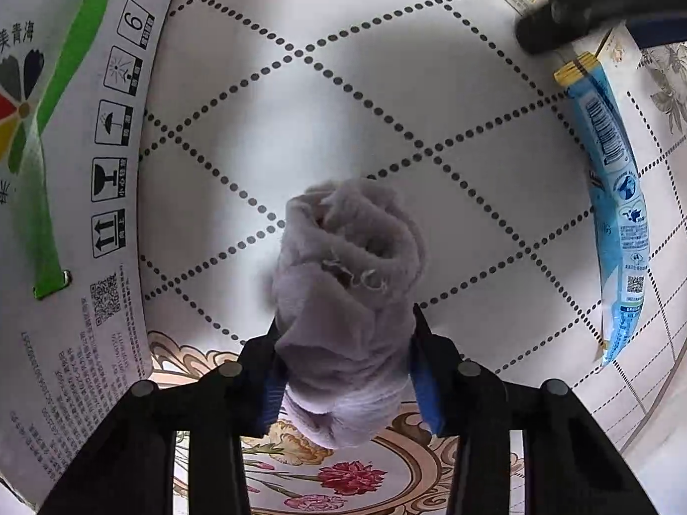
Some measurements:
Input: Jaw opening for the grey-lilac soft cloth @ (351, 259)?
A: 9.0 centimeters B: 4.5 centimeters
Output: B
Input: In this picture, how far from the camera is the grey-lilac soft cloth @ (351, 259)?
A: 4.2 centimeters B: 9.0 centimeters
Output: B
